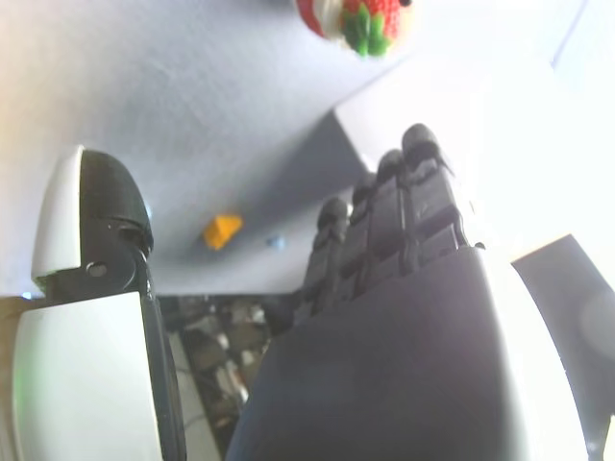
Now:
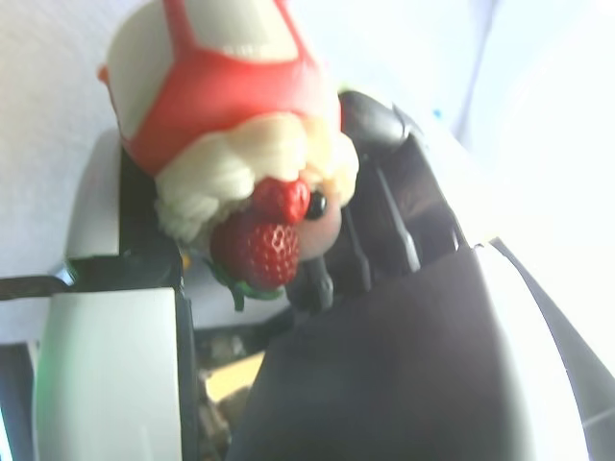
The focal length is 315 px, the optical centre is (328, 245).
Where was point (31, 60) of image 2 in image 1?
out of view
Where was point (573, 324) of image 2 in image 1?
out of view
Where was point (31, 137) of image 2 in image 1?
[110, 60]
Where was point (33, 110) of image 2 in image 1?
[116, 24]
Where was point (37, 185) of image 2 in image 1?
[109, 121]
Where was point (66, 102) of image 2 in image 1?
[154, 16]
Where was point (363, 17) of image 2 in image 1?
out of view
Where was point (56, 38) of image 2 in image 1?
out of view
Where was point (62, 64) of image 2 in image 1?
out of view
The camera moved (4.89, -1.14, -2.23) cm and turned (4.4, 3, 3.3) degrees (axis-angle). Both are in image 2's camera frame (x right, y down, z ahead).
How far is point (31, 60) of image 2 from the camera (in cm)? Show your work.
Match in image 1: out of view, so can't triangulate
Depth by eye ≈ 14.5 cm
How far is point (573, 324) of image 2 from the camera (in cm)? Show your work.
Match in image 1: out of view, so can't triangulate
Depth by eye ≈ 51.3 cm
